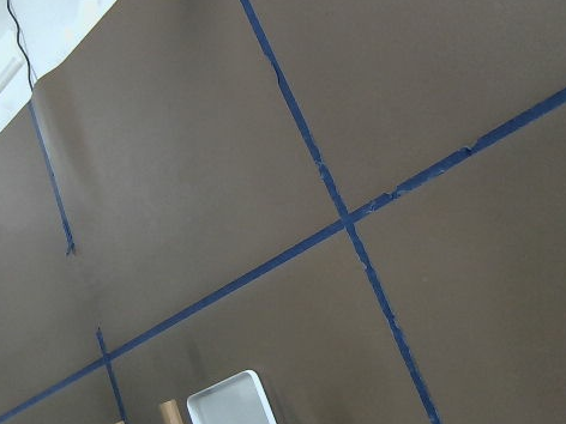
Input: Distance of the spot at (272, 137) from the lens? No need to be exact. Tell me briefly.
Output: The distance from the camera to the spot at (272, 137) is 22 in.
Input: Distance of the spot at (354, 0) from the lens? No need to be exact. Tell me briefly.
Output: The distance from the camera to the spot at (354, 0) is 20 in.
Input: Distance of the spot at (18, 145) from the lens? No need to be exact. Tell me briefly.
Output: The distance from the camera to the spot at (18, 145) is 34 in.
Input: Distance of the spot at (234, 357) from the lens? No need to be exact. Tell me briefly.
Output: The distance from the camera to the spot at (234, 357) is 24 in.
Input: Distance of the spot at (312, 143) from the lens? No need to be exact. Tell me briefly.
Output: The distance from the camera to the spot at (312, 143) is 21 in.
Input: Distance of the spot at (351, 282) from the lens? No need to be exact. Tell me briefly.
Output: The distance from the camera to the spot at (351, 282) is 20 in.
